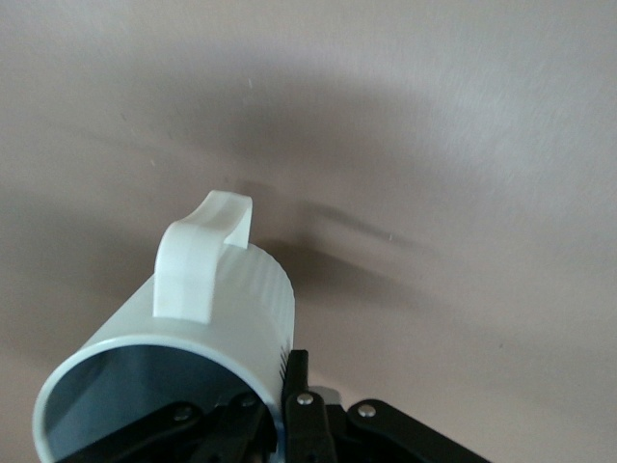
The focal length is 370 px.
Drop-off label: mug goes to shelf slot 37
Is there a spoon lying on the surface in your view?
No, there isn't.
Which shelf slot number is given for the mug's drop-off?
The mug goes to shelf slot 37.
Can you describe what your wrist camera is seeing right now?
A white mug with a handle is at the lower left, with its open end facing the camera. Black gripper fingers with metal screws reach in from the bottom edge, one of them inside the mug's opening. The background is a plain, pale greyish-beige surface with soft shadows.
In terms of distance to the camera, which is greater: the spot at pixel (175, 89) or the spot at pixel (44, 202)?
It would be the spot at pixel (44, 202).
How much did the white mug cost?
I can't tell the mug's price from a photo.
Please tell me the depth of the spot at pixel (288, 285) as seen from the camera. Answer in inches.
It's roughly 7.4 in from the lens.
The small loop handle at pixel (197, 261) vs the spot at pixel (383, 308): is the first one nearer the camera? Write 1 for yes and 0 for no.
1
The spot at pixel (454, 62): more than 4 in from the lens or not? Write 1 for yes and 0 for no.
1
